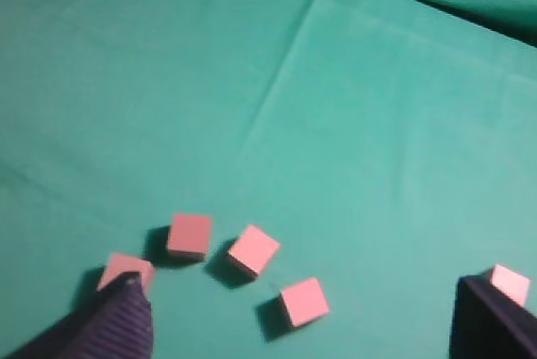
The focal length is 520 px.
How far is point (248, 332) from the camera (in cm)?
41.7
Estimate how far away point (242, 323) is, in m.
0.42
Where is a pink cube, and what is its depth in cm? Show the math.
Location: (305, 301)
Opposite edges: (285, 309), (323, 294)
Size in pixels = √((323 - 285)² + (309 - 294)²) = 41 px
Real size ≈ 3.1 cm
Distance = focal length × real size / size in pixels = 520 × 3.1 / 41 = 39.3 cm
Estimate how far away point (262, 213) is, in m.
0.46
